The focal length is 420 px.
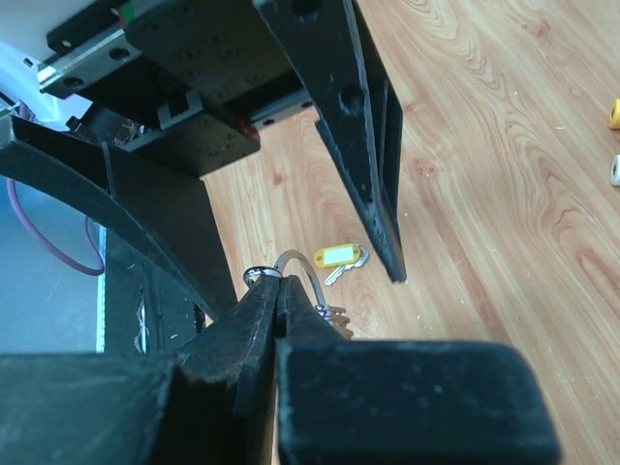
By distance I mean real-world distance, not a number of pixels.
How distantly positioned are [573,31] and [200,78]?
0.499m

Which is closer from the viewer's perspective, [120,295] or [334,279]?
[334,279]

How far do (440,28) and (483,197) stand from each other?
25.8 centimetres

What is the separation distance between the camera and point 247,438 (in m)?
0.062

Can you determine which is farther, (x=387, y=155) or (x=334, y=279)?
(x=334, y=279)

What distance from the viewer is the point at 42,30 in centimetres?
12.0

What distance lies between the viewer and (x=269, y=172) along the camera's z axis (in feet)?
1.681

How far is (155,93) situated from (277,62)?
0.051 m

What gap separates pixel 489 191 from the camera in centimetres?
41.1

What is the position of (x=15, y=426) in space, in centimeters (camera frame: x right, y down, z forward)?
(-2.2, 1.5, 3.0)

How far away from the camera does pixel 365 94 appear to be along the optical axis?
126mm

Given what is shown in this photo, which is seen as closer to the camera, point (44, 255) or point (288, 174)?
point (288, 174)

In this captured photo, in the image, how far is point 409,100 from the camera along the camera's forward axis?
19.51 inches

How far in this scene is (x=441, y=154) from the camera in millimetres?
447

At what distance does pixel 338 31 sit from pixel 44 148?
10.0 cm

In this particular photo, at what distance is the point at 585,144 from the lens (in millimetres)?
403

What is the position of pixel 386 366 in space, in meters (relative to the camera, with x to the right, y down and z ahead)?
(0.006, 0.011, 0.034)

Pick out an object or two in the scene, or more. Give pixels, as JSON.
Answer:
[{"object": "ring", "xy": [305, 265]}]
